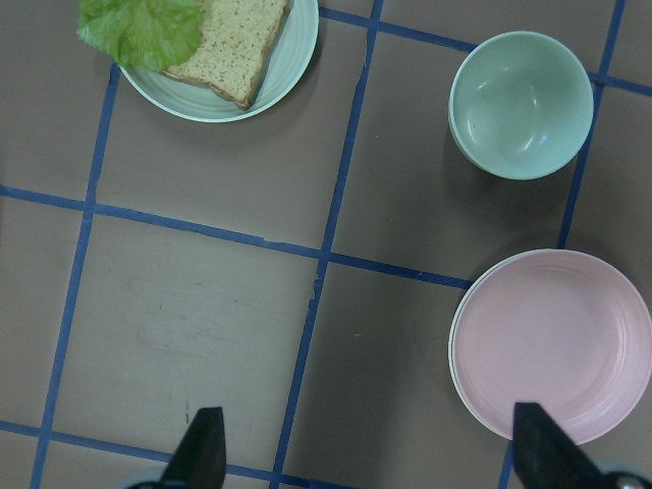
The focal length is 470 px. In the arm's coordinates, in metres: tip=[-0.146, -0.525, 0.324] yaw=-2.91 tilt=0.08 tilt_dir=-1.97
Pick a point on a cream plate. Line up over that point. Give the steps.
Cream plate: at (191, 102)
Where the gripper would land: (326, 288)
Offset right in the image ≈ -0.132 m
Offset up in the image ≈ 0.188 m
Image right, in the arm's axes = (cos(yaw), sin(yaw)) = (cos(-2.91), sin(-2.91)) = (-0.973, -0.230)
Image up, in the arm's axes = (-sin(yaw), cos(yaw)) = (0.230, -0.973)
Move = offset right × image right + offset up × image up = -0.132 × (-0.973, -0.230) + 0.188 × (0.230, -0.973) = (0.172, -0.153) m
New position = tip + move = (-0.146, -0.525) + (0.172, -0.153) = (0.026, -0.678) m
Length of the move = √(0.172² + (-0.153)²) = 0.230 m
Lined up to begin with (within 0.02 m)? 0.230 ≥ 0.02, so no
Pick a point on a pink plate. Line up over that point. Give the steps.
Pink plate: at (551, 330)
Where the gripper would land: (326, 288)
Offset right in the image ≈ 0.235 m
Offset up in the image ≈ -0.048 m
Image right, in the arm's axes = (cos(yaw), sin(yaw)) = (cos(-2.91), sin(-2.91)) = (-0.973, -0.230)
Image up, in the arm's axes = (-sin(yaw), cos(yaw)) = (0.230, -0.973)
Move = offset right × image right + offset up × image up = 0.235 × (-0.973, -0.230) + (-0.048) × (0.230, -0.973) = (-0.240, -0.007) m
New position = tip + move = (-0.146, -0.525) + (-0.240, -0.007) = (-0.386, -0.532) m
Length of the move = √((-0.240)² + (-0.007)²) = 0.240 m
Lined up to begin with (within 0.02 m)? 0.240 ≥ 0.02, so no
